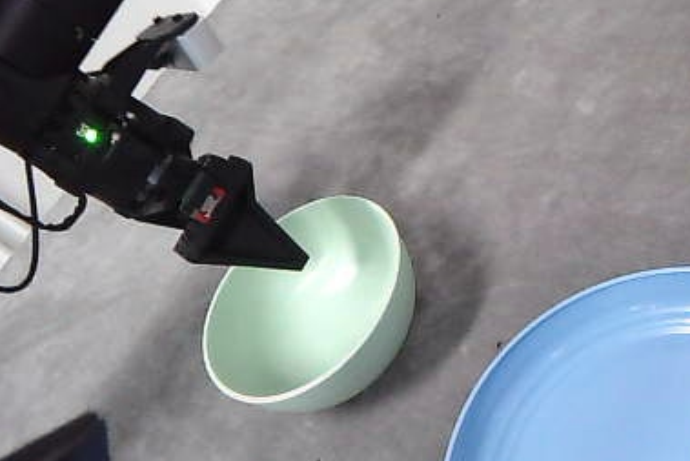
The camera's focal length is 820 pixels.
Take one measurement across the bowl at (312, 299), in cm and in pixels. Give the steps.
Actual size ~ 13.3 cm
Edge pixels: (230, 396), (397, 229)
Apparent size = sqrt((397 - 230)**2 + (396 - 229)**2) = 236 px
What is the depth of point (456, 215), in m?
0.513
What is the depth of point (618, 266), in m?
0.428
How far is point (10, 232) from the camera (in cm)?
141.9
